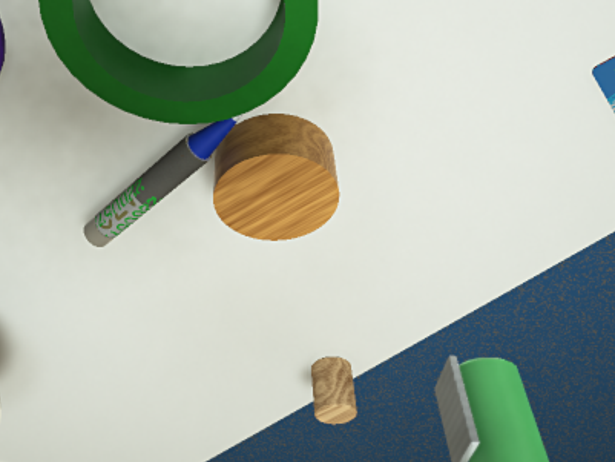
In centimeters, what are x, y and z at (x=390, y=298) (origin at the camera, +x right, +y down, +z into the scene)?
(5.0, 4.1, 41.2)

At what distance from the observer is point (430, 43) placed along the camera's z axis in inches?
10.72

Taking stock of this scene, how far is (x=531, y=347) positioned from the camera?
1.726 m

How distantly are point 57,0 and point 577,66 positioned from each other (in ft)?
0.702

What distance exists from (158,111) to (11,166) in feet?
0.325

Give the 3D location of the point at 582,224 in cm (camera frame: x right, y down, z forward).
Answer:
(14.6, -0.4, 36.9)

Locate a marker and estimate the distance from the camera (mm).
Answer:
[157, 183], 303 mm

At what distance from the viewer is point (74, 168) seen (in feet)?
1.021

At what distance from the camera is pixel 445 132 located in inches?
12.24

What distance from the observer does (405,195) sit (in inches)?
13.47

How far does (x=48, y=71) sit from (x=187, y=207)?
4.03 inches

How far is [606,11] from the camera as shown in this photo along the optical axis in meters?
0.267

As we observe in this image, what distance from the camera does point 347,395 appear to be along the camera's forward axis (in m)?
0.444

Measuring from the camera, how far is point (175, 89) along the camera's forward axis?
10.23 inches

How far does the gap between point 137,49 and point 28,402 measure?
337 mm

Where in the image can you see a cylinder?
(275, 178)
